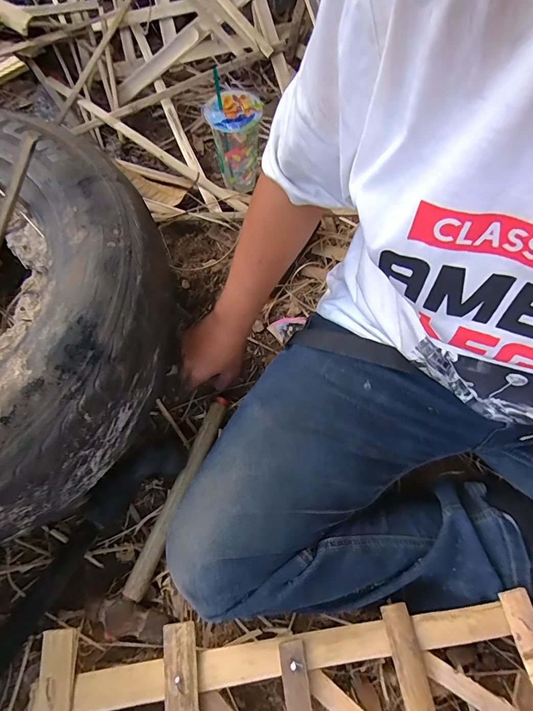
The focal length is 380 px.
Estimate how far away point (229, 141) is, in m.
0.616
